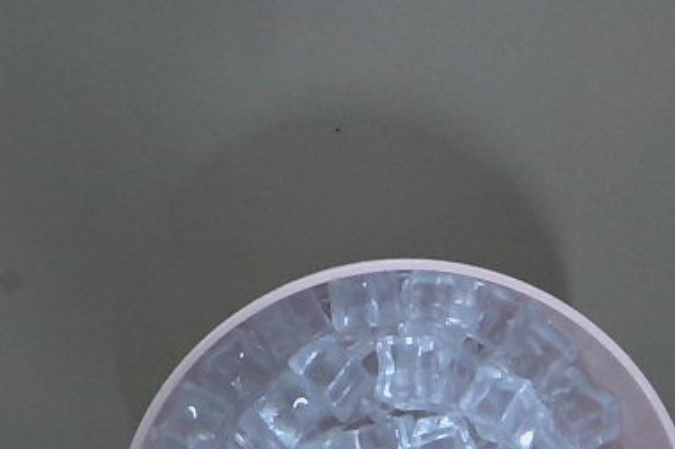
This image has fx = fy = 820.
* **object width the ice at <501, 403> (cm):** 2.7
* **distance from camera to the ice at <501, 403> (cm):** 29.8
